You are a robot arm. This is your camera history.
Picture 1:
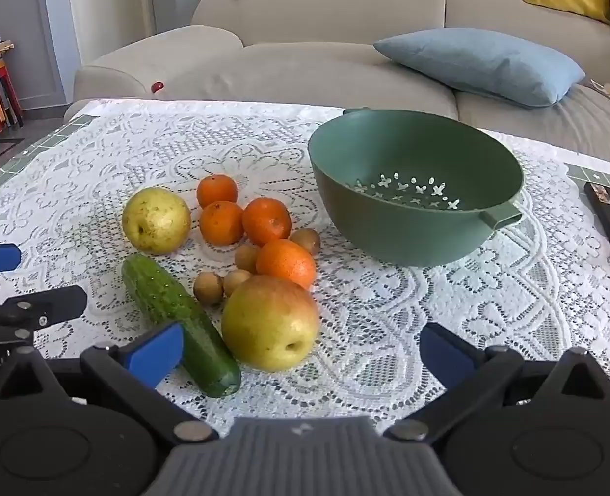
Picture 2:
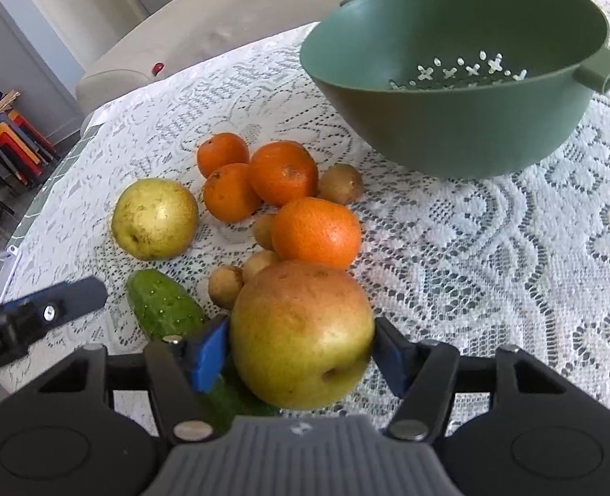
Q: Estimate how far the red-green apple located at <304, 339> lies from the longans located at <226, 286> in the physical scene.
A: 9.9 cm
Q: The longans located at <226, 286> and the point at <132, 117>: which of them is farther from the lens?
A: The point at <132, 117>
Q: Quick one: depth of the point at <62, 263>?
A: 36.0 cm
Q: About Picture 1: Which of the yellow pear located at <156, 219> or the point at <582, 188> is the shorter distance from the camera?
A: The yellow pear located at <156, 219>
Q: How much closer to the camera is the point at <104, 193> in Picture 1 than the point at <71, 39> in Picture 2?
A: 141.3 cm
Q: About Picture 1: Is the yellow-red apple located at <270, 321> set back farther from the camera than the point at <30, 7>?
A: Nope
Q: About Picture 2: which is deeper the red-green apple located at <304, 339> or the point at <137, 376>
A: The red-green apple located at <304, 339>
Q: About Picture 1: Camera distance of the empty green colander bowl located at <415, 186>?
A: 40.3 cm
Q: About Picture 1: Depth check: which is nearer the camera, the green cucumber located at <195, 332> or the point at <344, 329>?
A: The green cucumber located at <195, 332>
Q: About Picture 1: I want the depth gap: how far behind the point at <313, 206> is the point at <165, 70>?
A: 51.3 cm
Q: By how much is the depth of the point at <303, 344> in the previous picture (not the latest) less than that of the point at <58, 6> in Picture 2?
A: 146.3 cm
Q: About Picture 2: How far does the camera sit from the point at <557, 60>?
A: 18.8 cm
